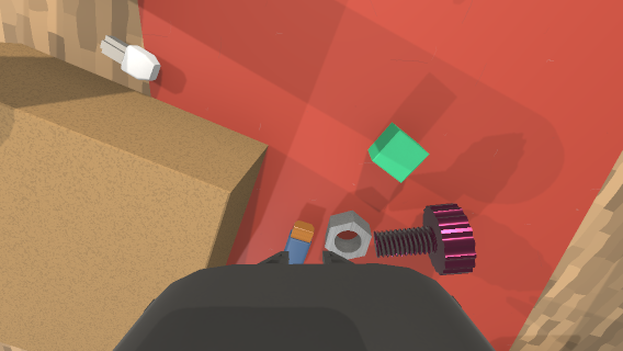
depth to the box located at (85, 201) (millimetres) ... 133
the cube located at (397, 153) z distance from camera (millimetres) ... 166
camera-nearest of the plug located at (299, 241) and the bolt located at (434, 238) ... bolt
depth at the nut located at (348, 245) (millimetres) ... 217
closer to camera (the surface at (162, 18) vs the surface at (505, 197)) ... surface at (162, 18)
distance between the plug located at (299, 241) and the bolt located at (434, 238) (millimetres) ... 98
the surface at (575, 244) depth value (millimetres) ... 209
